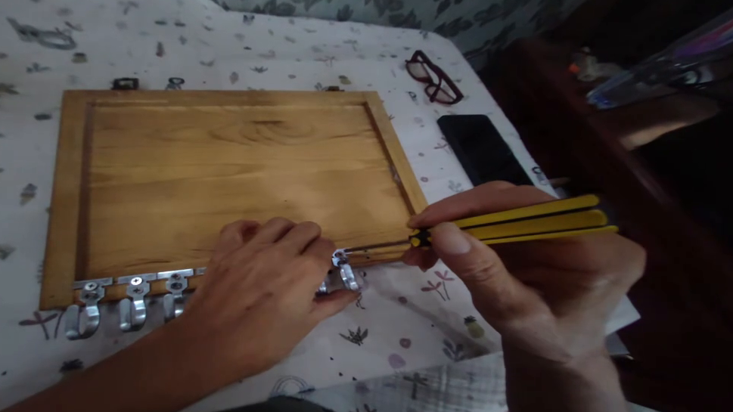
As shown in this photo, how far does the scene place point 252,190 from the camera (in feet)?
0.718

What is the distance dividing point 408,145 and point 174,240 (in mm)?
312

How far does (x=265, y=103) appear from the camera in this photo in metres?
0.277

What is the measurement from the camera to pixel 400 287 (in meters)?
0.238

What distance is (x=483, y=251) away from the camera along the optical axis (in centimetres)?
12.2

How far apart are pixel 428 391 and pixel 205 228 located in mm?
396

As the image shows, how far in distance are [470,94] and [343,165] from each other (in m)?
0.318

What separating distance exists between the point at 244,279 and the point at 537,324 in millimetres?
140

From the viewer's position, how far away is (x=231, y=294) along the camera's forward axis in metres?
0.109

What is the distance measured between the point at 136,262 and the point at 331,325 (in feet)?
0.593

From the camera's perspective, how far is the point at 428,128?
379 millimetres

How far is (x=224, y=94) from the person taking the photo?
0.256m

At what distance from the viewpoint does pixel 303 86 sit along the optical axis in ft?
1.084

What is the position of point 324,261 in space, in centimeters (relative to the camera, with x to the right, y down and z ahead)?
(-2.5, 4.4, 13.8)

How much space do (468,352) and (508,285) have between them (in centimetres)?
17.5

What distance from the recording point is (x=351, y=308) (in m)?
0.208

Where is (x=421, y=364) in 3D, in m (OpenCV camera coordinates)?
(0.047, 0.185, 0.211)

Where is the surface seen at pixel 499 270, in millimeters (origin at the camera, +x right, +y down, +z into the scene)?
(55, 39, 122)
